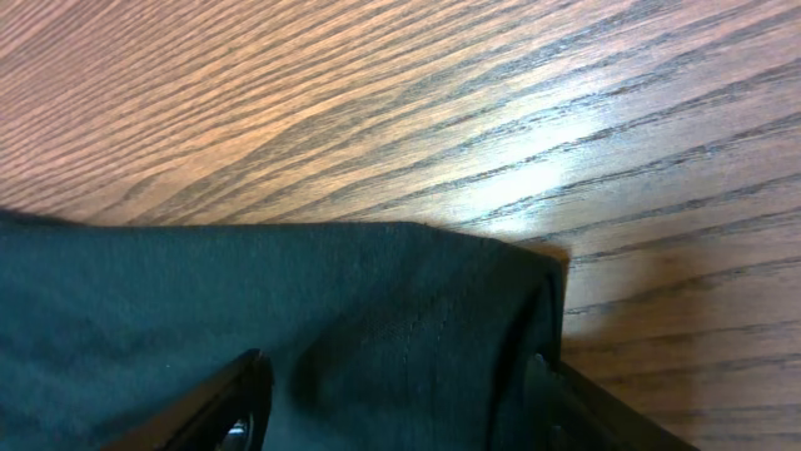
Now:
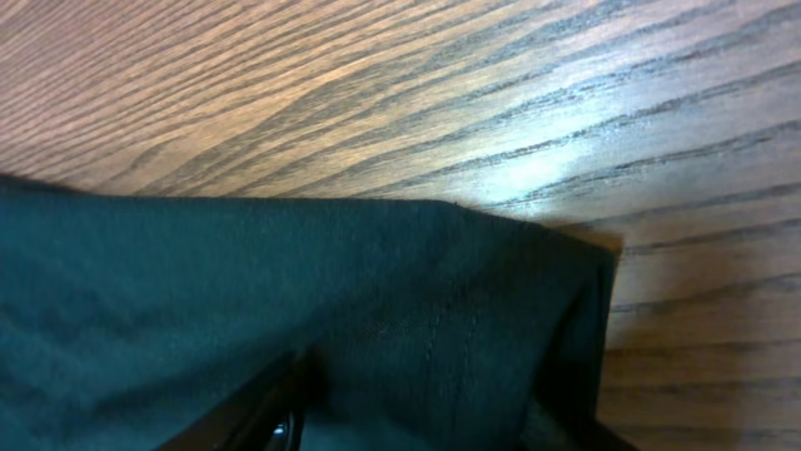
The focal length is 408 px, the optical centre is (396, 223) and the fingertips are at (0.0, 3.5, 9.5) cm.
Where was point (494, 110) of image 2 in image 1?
[457, 140]
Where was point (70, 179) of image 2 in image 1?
[63, 211]
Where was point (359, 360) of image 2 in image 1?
[345, 368]
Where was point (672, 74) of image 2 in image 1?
[604, 107]
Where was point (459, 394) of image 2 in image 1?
[434, 391]
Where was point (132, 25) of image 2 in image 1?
[123, 65]
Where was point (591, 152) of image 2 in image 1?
[541, 174]
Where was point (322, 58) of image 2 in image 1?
[303, 95]
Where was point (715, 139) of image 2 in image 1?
[642, 162]
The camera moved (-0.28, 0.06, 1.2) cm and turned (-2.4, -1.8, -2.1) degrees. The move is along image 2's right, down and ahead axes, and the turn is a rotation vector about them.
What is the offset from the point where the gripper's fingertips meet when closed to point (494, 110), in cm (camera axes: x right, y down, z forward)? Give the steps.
Same point in image 1: (457, 140)
Lens distortion: small
Corrected for the turn = (457, 140) rotated by (2.4, 1.8, 2.1) degrees = (474, 124)
Parallax in x = 474 − 494 = -20 px
Pixels from centre = 474 − 396 = 78 px
Depth = (focal length × move right − pixels from centre × move ahead) / parallax = (408 × (-0.28) − 78 × 1.2) / (-20) = (-114.24 − 93.6) / (-20) = -207.84 / (-20) = 10.4 cm
Right of the camera = (x − centre x) × depth / focal length = (494 − 396) × 10.4 / 408 = 2.5 cm
Down from the camera = (y − centre y) × depth / focal length = (110 − 223) × 10.4 / 408 = -2.9 cm
Offset = (right, down, depth) − fingertips = (2.5, -2.9, 10.4) − (0.0, 3.5, 9.5) = (2.5, -6.4, 0.9) cm
Would closing now pinch that exact spot? no
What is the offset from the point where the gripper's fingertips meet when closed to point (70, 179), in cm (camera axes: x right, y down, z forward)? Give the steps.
Same point in image 1: (63, 211)
Lens distortion: small
Corrected for the turn = (63, 211) rotated by (2.4, 1.8, 2.1) degrees = (84, 183)
Parallax in x = 84 − 70 = 14 px
Pixels from centre = 84 − 396 = -312 px
Depth = (focal length × move right − pixels from centre × move ahead) / parallax = (408 × (-0.28) − (-312) × 1.2) / 14 = (-114.24 − (-374.4)) / 14 = 260.16 / 14 = 18.6 cm
Right of the camera ≈ -15.1 cm
Down from the camera ≈ -2.0 cm
Offset = (right, down, depth) − fingertips = (-15.1, -2.0, 18.6) − (0.0, 3.5, 9.5) = (-15.1, -5.5, 9.1) cm
Would closing now pinch that exact spot? no
